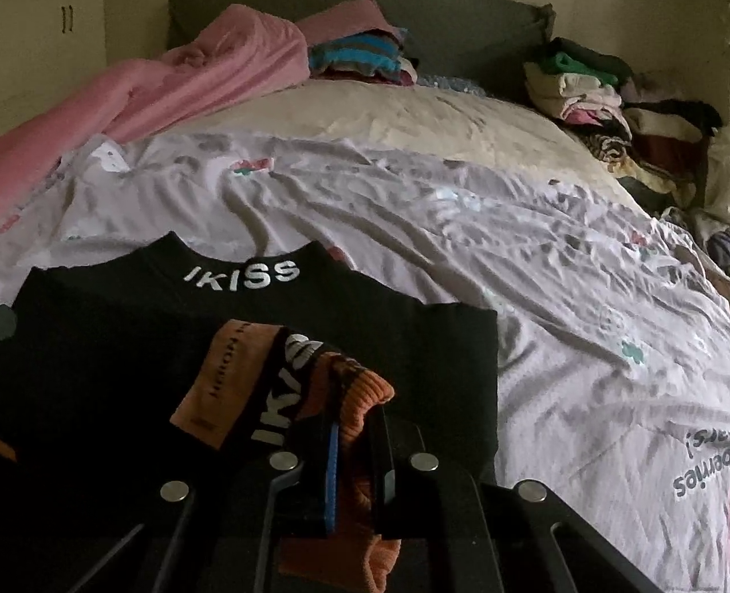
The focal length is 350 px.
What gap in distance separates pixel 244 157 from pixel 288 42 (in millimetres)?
979

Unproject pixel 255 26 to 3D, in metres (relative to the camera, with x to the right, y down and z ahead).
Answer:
(-0.380, -0.974, 0.942)

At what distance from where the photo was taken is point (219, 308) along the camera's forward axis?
233 millimetres

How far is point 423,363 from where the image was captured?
0.691ft

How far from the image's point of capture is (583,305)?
0.966ft

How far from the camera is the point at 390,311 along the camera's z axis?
24.6 cm

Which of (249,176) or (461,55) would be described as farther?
(461,55)

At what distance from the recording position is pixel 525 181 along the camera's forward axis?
1.548 feet

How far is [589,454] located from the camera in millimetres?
181

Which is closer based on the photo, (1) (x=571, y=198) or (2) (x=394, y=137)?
(1) (x=571, y=198)

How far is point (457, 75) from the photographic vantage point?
148.8 centimetres

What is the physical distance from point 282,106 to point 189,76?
0.934ft

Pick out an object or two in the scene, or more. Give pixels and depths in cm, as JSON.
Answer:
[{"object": "bed", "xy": [528, 250], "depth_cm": 35.0}, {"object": "black garment", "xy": [138, 348], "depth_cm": 18.6}]

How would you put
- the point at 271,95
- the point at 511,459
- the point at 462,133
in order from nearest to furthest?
the point at 511,459 → the point at 462,133 → the point at 271,95

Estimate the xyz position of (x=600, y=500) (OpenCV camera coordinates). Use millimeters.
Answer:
(149, 125, 154)

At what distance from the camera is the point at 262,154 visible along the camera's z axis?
0.497 meters

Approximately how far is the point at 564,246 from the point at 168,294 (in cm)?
40.8

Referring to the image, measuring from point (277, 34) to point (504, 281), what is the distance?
1.325 meters
